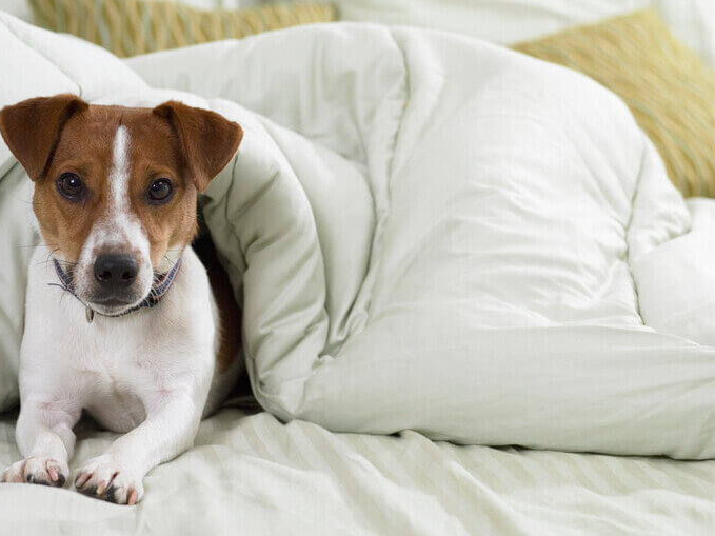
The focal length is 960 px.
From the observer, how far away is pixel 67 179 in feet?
4.06

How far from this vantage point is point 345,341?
1462 millimetres

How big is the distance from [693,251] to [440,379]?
1.74 ft

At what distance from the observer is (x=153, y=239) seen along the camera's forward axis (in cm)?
124

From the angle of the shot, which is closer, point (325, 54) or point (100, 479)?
point (100, 479)

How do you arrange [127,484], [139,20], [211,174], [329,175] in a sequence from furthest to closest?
1. [139,20]
2. [329,175]
3. [211,174]
4. [127,484]

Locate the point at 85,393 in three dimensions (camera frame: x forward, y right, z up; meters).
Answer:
(1.33, -0.38, -0.17)

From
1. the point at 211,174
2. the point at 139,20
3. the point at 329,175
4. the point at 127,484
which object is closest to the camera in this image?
the point at 127,484

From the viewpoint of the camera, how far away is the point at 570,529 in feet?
3.32

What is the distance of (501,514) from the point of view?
100 cm

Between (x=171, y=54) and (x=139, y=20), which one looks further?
(x=139, y=20)

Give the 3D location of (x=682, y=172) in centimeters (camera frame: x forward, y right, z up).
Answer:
(212, 72, 21)

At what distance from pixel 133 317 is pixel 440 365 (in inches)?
16.8

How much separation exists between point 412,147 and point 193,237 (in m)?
0.45

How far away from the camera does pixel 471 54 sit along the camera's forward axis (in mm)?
1764

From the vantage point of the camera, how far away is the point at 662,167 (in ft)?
5.99

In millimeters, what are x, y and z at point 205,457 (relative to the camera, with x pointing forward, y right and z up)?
(1231, -193, -241)

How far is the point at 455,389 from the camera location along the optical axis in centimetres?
127

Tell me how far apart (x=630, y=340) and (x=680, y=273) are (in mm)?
237

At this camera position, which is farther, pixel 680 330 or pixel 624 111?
pixel 624 111

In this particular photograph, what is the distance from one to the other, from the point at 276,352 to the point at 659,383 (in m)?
0.55

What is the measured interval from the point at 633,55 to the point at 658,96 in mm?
154

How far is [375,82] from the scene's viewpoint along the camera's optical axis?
1.75 metres
